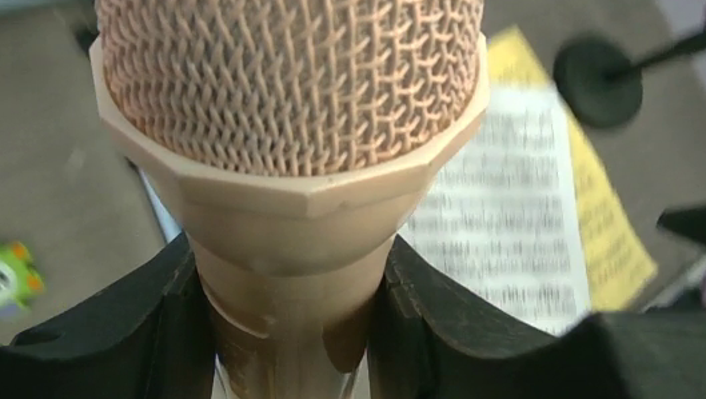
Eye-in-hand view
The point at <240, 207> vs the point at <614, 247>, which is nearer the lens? point at <240, 207>
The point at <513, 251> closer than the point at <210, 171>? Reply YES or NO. NO
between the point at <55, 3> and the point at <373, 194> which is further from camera point at <55, 3>
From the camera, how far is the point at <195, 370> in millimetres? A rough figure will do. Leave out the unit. 101
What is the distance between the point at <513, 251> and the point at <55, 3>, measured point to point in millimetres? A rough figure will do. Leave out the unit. 471
